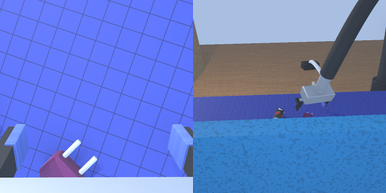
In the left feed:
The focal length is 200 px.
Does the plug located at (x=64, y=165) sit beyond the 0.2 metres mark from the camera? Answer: no
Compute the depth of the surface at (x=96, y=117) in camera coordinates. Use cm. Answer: Roughly 18.0 centimetres.
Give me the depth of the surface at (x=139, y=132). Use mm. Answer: Approximately 179 millimetres.
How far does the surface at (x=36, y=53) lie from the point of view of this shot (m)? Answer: The camera is 0.182 metres from the surface at (x=36, y=53).
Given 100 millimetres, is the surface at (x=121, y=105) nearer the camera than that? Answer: no
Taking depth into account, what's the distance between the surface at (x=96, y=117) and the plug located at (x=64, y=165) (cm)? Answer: Somewhere around 4.8 centimetres.
